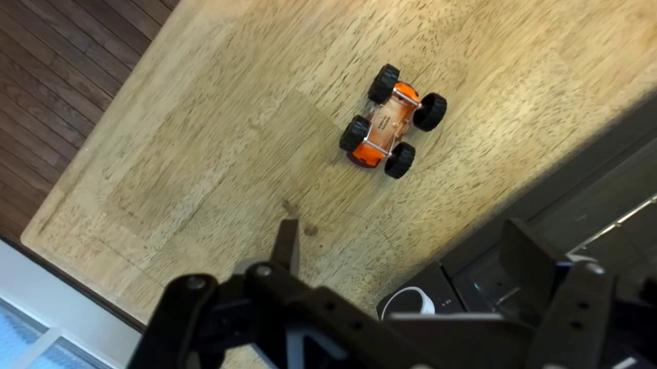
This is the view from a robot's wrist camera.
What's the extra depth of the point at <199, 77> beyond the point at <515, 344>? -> 0.21 m.
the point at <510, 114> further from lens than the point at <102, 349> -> No.
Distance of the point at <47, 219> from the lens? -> 0.36 m.
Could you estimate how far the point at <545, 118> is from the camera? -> 0.30 m.
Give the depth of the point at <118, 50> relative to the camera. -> 1.16 m.
